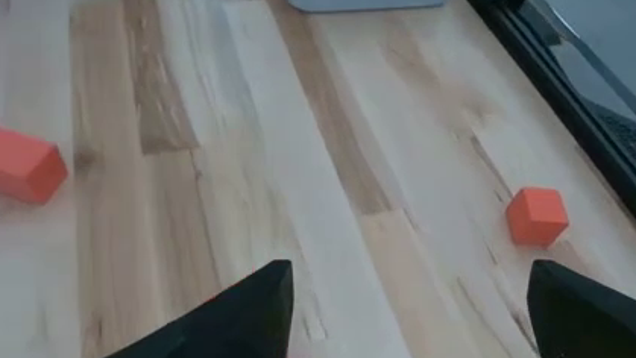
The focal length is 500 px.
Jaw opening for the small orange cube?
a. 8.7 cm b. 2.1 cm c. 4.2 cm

c

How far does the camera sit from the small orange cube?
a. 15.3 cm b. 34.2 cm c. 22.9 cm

b

